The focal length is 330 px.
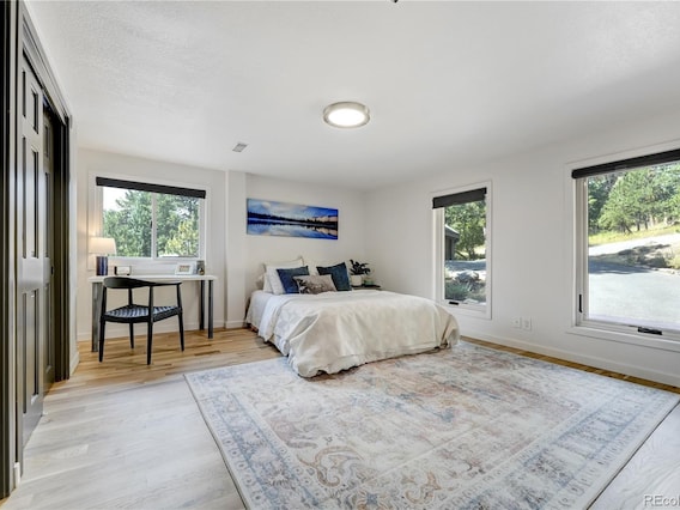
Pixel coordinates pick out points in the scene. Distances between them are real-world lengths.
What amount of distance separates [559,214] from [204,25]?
11.6ft

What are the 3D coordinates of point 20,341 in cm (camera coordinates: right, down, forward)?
(-153, 42, 156)

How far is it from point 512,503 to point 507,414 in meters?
0.82

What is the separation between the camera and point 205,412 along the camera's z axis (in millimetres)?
2068

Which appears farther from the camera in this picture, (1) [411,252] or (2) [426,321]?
(1) [411,252]

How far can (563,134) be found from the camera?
321cm

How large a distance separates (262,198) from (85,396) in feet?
10.9

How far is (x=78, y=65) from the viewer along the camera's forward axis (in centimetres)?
211

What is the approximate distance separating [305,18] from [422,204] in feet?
11.6

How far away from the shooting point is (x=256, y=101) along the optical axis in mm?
2569

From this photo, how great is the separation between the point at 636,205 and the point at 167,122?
4396 mm

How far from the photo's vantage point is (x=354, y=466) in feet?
5.08

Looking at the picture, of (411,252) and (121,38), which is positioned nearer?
(121,38)

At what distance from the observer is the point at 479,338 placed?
13.6 ft

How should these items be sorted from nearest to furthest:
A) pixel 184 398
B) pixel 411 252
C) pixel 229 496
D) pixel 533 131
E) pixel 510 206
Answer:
pixel 229 496 < pixel 184 398 < pixel 533 131 < pixel 510 206 < pixel 411 252

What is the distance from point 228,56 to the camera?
2.02 metres

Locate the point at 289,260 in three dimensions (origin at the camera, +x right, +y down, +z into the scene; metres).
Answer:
(-0.81, 0.09, 5.17)

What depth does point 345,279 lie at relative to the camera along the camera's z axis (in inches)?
182

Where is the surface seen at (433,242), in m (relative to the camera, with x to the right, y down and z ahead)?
(1.37, -0.18, 4.76)

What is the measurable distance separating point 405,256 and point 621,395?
313 centimetres

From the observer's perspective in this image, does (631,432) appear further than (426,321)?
No

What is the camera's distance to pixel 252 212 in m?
4.84

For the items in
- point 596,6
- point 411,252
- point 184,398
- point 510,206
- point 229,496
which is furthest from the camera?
point 411,252
